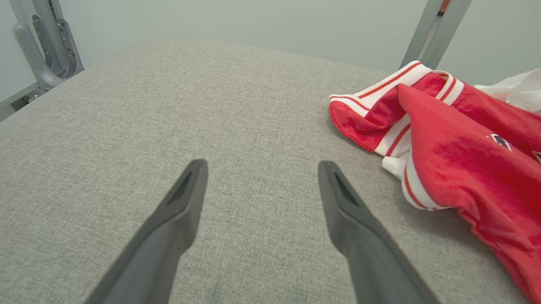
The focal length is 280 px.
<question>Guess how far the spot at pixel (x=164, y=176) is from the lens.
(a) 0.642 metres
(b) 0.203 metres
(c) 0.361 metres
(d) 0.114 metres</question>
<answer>b</answer>
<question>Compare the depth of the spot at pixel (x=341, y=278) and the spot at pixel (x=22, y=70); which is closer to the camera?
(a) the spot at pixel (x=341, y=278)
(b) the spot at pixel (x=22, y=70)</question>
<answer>a</answer>
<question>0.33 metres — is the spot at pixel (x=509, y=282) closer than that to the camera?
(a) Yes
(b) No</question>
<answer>a</answer>
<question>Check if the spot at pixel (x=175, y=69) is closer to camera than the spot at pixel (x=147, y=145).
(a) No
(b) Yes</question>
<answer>a</answer>
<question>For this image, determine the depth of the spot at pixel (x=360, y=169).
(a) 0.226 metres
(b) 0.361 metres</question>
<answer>a</answer>
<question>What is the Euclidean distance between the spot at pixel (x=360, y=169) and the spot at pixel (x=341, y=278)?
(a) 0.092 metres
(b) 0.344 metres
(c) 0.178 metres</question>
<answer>a</answer>
